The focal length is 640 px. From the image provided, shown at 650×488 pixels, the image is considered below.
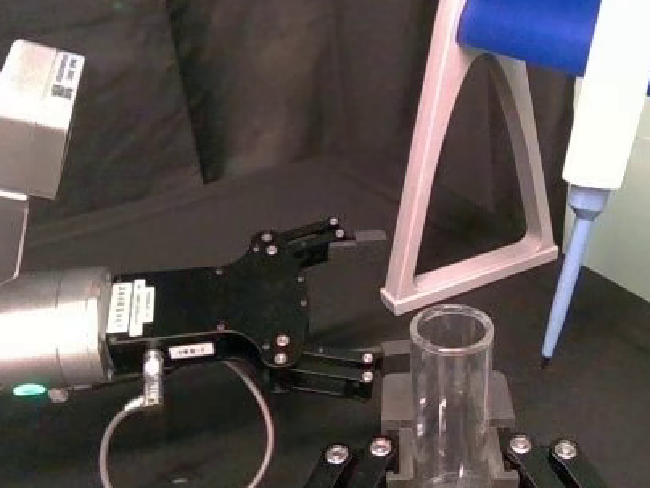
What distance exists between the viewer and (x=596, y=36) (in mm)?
274

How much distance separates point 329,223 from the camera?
1.252ft

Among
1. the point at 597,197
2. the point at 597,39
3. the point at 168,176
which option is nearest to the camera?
the point at 597,39

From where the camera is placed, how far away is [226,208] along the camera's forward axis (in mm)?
709

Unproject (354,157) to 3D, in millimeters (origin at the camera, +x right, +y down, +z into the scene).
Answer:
(39, -110, 798)

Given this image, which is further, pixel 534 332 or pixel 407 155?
pixel 407 155

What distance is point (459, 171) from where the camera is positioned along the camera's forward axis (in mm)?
894

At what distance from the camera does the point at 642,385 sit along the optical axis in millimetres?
417

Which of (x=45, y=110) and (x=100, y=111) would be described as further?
(x=100, y=111)

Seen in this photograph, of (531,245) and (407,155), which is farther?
(407,155)

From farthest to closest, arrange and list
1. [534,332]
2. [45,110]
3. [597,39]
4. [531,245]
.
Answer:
[531,245] > [534,332] > [597,39] > [45,110]

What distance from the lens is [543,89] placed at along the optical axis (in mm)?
830

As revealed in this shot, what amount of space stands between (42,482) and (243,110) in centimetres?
47.7

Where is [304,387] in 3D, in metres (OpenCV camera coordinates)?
(-0.009, 0.071, 0.326)

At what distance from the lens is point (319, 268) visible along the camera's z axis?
1.893ft

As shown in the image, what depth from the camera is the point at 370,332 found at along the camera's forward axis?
0.49m

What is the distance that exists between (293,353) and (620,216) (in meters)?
0.72

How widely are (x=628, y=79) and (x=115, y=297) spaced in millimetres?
268

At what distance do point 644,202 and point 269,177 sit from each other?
507mm

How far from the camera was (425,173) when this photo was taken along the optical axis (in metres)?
0.47

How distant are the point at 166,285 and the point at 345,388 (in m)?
0.11

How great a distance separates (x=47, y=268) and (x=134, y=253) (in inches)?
3.10

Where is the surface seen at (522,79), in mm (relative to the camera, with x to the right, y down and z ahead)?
(150, -125, 462)
